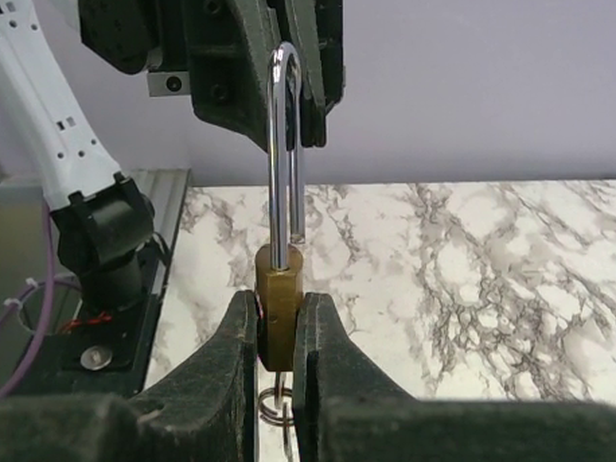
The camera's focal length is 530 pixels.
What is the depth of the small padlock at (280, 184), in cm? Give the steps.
Physical size ≈ 8.3 cm
Opposite edges: (277, 372), (284, 42)
Size in pixels = √((284 − 277)² + (372 − 42)²) = 330 px
Depth = focal length × physical size ÷ size in pixels = 530 × 8.3 ÷ 330 = 13.3 cm
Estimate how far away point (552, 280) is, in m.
0.634
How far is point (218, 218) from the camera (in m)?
0.728
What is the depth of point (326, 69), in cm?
21.1
